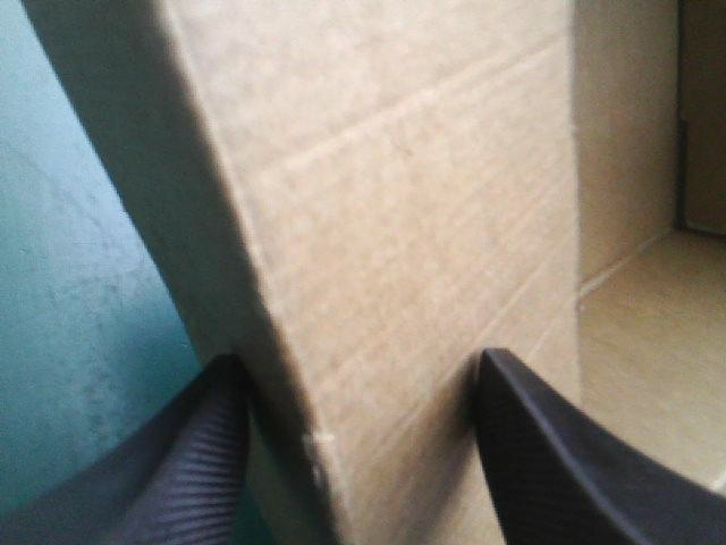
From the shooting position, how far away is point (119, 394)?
0.931 ft

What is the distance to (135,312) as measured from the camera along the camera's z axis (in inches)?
11.78

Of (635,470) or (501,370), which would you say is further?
(501,370)

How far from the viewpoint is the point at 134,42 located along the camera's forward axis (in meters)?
0.08

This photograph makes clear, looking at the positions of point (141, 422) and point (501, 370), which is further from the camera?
point (141, 422)

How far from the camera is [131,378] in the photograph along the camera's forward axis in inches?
11.34

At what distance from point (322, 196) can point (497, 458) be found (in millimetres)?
59

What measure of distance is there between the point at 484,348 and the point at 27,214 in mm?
264

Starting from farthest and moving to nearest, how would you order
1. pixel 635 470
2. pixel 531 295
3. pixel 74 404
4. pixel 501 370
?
pixel 74 404 → pixel 531 295 → pixel 501 370 → pixel 635 470

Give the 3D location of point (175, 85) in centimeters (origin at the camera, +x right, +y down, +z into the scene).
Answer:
(-2.3, -2.0, 7.2)

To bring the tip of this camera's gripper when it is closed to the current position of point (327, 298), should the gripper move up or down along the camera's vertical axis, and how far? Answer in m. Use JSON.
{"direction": "up", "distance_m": 0.023}

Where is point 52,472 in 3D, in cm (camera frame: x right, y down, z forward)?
(-14.1, 10.6, 26.2)

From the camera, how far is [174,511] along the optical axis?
0.244 feet

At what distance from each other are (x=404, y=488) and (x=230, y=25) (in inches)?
3.50

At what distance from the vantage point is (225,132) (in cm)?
7.3

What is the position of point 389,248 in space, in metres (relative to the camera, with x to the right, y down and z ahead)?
(0.005, 0.001, 0.097)

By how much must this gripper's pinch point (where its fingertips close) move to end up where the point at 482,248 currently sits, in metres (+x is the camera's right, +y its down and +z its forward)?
(0.025, -0.031, 0.001)

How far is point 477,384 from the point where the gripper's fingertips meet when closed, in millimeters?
24

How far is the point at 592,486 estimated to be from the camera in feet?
0.23

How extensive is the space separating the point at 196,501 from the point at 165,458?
0.01m

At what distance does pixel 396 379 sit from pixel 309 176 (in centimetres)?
4.4

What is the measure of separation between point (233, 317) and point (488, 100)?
0.07 meters

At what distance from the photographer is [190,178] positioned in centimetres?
8.3

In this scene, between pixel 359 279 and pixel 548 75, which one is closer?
pixel 359 279

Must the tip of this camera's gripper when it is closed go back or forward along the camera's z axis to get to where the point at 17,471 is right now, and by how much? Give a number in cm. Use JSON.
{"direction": "forward", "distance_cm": 13.7}

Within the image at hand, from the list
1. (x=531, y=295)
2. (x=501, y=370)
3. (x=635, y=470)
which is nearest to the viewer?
(x=635, y=470)

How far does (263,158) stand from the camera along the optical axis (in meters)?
0.08
